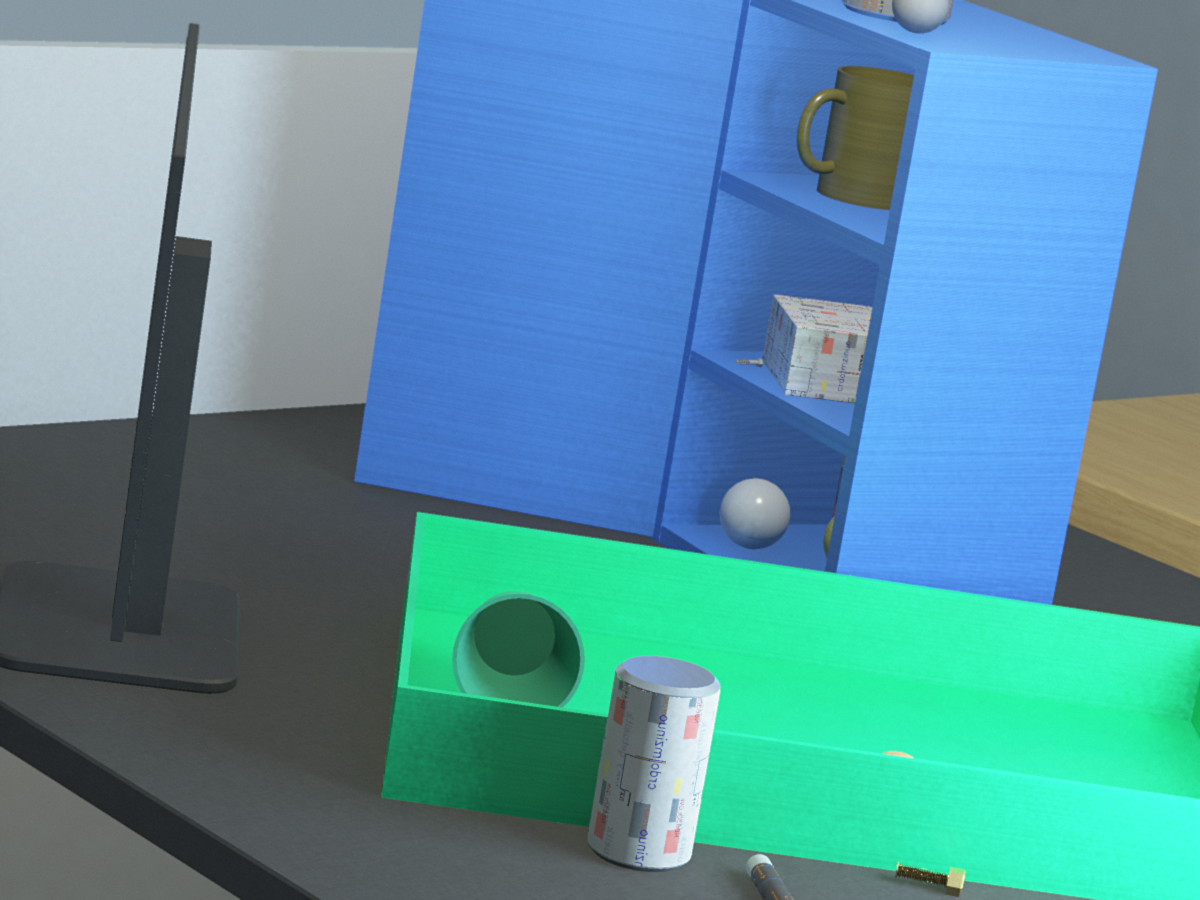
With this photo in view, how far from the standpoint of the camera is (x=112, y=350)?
310.5 centimetres

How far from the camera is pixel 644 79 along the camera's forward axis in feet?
9.650

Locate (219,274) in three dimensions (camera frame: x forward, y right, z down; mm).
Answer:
(3156, -323, -149)

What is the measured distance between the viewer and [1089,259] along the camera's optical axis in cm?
283.0

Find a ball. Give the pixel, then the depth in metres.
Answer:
[754, 513], 2.962 metres

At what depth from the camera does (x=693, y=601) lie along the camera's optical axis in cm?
274.6

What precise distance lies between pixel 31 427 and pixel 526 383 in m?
0.414

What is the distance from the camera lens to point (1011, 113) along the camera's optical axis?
275.2 centimetres

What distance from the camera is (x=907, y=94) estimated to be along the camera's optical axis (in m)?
2.867

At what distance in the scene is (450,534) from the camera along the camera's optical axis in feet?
8.954

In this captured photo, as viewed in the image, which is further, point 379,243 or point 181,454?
point 379,243

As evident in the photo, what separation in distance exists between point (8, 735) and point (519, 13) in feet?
2.665

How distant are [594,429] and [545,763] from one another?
27.18 inches

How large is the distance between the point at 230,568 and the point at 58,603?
20.3 cm

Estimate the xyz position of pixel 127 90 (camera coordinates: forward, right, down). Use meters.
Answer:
(3.036, -0.386, -0.294)

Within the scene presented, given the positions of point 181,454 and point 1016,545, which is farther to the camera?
point 1016,545

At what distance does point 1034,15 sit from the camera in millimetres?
6952

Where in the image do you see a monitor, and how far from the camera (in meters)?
(160, 614), 2.566 meters

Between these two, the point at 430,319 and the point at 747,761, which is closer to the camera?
the point at 747,761
